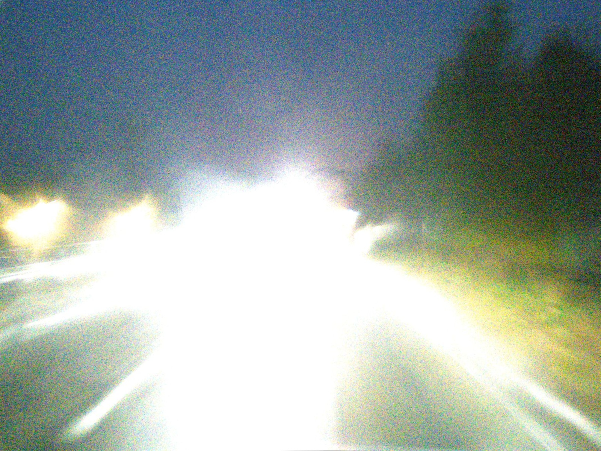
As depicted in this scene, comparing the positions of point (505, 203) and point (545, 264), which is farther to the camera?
point (505, 203)

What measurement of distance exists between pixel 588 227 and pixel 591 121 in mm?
2279

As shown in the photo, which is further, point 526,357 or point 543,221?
point 543,221

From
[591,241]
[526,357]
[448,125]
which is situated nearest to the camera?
[526,357]

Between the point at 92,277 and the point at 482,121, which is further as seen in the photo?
the point at 482,121

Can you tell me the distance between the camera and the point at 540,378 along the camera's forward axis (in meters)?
5.43

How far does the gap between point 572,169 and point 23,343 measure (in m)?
10.5

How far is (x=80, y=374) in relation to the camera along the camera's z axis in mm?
6240

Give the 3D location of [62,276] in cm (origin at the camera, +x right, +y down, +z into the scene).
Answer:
(-608, 124, 1588)

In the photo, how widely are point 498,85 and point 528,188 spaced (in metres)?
4.81

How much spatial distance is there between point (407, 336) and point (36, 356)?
14.8ft

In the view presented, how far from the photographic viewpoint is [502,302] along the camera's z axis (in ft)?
27.6

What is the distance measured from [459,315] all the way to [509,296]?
1.14 meters

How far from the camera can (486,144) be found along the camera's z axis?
1830cm

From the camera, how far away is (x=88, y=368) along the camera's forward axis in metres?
6.42

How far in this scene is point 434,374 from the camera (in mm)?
6168

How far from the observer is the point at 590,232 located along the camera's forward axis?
42.0 feet

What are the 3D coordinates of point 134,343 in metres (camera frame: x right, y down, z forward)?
(-2.04, 1.38, 7.58)

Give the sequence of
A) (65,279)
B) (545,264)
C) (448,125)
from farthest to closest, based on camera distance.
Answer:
(448,125) → (65,279) → (545,264)

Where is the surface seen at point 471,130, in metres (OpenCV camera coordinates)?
(5.44, -2.88, 19.01)

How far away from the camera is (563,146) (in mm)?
12883

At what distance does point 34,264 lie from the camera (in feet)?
44.1

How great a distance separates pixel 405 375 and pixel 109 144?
23.5m
